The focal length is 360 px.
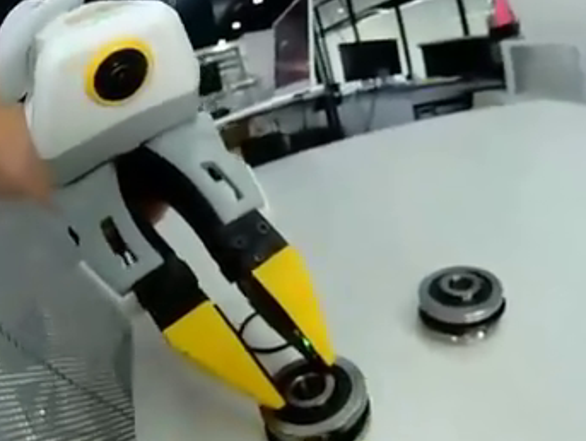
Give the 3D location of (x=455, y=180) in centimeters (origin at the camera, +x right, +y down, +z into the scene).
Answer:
(16.7, -4.5, 34.8)

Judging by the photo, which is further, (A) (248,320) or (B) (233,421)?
(A) (248,320)

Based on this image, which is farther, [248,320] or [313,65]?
[313,65]

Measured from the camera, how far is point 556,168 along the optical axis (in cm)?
32.6

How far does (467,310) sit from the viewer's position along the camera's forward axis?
139 mm

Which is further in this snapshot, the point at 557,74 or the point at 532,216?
the point at 557,74

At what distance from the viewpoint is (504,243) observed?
0.214m

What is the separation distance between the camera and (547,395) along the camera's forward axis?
102 millimetres

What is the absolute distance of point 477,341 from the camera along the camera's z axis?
5.63 inches

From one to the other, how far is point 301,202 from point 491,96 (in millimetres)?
1947

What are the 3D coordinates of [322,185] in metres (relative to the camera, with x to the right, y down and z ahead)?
(0.034, -0.042, 0.434)

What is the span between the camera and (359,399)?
0.374 feet

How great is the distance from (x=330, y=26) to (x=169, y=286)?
488.5cm

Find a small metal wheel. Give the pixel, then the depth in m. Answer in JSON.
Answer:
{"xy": [316, 397], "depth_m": 0.117}

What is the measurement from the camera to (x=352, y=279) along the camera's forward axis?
221 mm

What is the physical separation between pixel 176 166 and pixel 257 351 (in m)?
0.103

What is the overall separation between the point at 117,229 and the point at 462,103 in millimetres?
2204

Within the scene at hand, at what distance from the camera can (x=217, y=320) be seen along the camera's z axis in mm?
122
